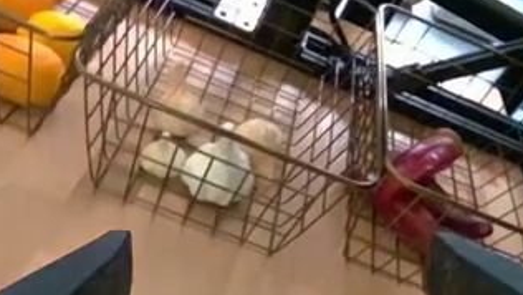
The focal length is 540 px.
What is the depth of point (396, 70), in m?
0.634
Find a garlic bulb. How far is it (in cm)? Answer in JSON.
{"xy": [215, 158], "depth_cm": 41.3}
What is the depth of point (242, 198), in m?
0.467
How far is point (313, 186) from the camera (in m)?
0.514
